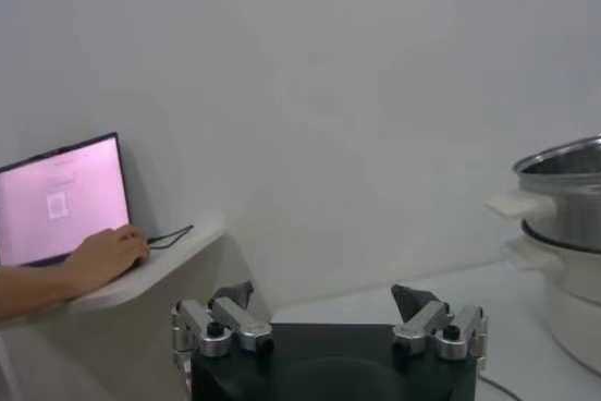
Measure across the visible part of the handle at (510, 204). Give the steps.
Real size ≈ 6.9 cm
Endpoints: (486, 204), (554, 204)
Size in pixels = 554 − 486 = 68 px
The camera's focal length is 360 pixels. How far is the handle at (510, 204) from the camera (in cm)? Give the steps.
Depth = focal length × real size / size in pixels = 360 × 6.9 / 68 = 36.5 cm
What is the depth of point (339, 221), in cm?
73.1
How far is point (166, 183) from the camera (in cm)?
77.7
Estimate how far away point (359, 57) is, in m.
0.67
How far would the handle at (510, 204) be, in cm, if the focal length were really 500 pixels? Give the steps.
Depth = focal length × real size / size in pixels = 500 × 6.9 / 68 = 50.7 cm
